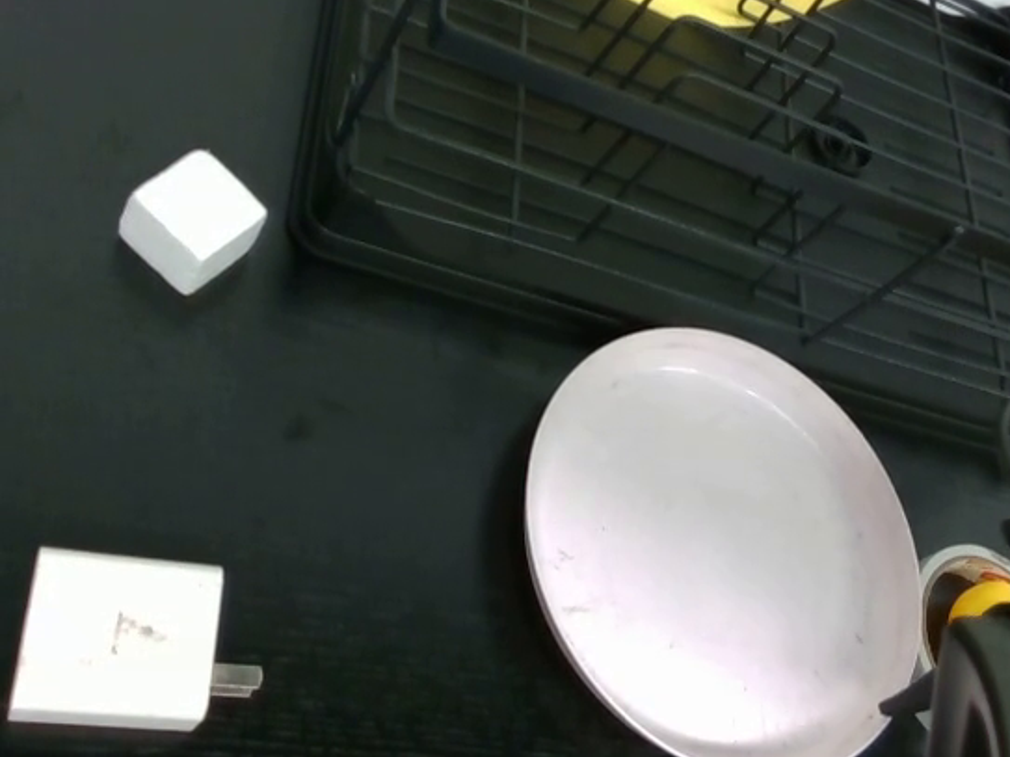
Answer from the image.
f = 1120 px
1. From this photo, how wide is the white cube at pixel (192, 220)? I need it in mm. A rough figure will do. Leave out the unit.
47
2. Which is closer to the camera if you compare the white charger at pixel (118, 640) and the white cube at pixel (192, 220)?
white charger
